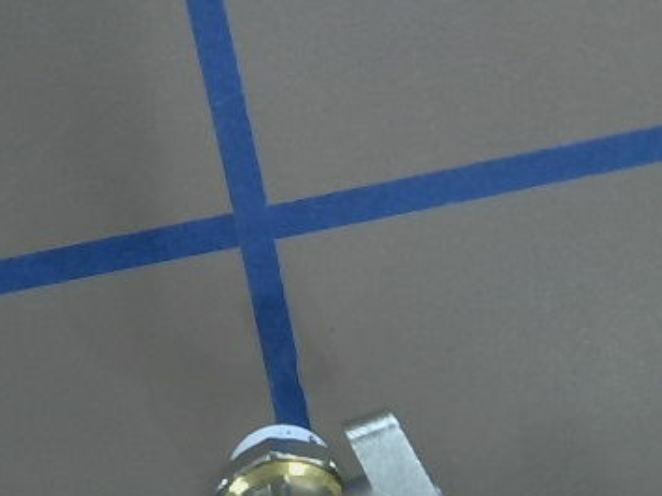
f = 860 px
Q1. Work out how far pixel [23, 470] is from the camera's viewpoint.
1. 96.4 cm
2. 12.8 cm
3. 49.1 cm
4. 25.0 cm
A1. 4

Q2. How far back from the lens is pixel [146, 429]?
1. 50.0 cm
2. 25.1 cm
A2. 2

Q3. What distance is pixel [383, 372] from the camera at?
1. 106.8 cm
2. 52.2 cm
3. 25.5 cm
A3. 3

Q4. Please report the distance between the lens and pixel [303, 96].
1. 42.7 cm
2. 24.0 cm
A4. 2

